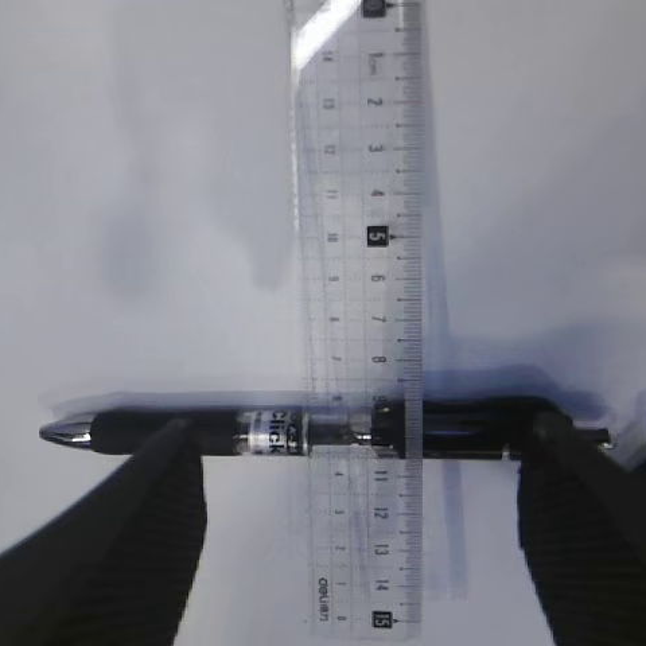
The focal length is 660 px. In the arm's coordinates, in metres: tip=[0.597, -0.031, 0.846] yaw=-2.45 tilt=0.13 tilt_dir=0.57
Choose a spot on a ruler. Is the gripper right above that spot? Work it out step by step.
Ruler: at (357, 268)
Spot straight below the gripper: (376, 330)
Offset right in the image ≈ -0.005 m
Offset up in the image ≈ 0.014 m
Image right, in the arm's axes = (cos(yaw), sin(yaw)) = (cos(-2.45), sin(-2.45)) = (-0.770, -0.638)
Image up, in the arm's axes = (-sin(yaw), cos(yaw)) = (0.638, -0.770)
Move = offset right × image right + offset up × image up = -0.005 × (-0.770, -0.638) + 0.014 × (0.638, -0.770) = (0.013, -0.008) m
Goal = tip + move = (0.597, -0.031) + (0.013, -0.008) = (0.610, -0.039) m
Length of the move = √(0.013² + (-0.008)²) = 0.015 m
Lined up (within 0.02 m)? 0.015 < 0.02, so yes
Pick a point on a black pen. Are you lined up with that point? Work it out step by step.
Black pen: at (322, 429)
Spot straight below the gripper: (376, 330)
Offset right in the image ≈ -0.014 m
Offset up in the image ≈ -0.029 m
Image right, in the arm's axes = (cos(yaw), sin(yaw)) = (cos(-2.45), sin(-2.45)) = (-0.770, -0.638)
Image up, in the arm's axes = (-sin(yaw), cos(yaw)) = (0.638, -0.770)
Move = offset right × image right + offset up × image up = -0.014 × (-0.770, -0.638) + (-0.029) × (0.638, -0.770) = (-0.008, 0.031) m
Goal = tip + move = (0.597, -0.031) + (-0.008, 0.031) = (0.589, 0.000) m
Length of the move = √((-0.008)² + 0.031²) = 0.032 m
Lined up (within 0.02 m)? 0.032 ≥ 0.02, so no
